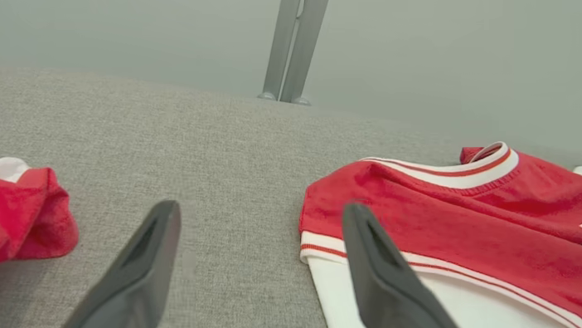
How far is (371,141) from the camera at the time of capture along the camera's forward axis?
38.8cm

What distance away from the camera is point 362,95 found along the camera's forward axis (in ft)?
2.65

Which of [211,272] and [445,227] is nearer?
[211,272]

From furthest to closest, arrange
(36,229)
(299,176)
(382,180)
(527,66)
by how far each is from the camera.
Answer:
(527,66), (299,176), (382,180), (36,229)

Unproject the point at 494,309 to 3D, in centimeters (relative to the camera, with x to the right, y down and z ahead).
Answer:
(10.8, 7.8, 22.1)

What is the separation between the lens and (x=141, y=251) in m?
0.08

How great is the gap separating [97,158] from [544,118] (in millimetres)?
914

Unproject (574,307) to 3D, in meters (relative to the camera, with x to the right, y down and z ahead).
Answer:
(0.157, 0.080, 0.231)

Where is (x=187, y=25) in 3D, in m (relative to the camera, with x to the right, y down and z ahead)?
(-0.176, -0.234, 0.685)

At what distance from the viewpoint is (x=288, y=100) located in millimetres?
789

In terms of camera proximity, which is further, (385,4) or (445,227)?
(385,4)

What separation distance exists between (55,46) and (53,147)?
1.641 ft

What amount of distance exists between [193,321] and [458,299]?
5.58 inches

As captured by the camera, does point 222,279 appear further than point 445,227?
No

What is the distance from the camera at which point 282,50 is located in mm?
737

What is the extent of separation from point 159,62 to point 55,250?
57.7cm

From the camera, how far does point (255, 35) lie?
0.71m

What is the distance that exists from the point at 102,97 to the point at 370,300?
33.4 cm

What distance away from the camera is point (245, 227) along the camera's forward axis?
0.24 m

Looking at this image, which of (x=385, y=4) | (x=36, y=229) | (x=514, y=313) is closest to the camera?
(x=36, y=229)

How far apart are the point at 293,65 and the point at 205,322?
0.62m

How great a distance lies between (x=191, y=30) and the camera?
69.1 cm

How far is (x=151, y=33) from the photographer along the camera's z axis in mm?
682
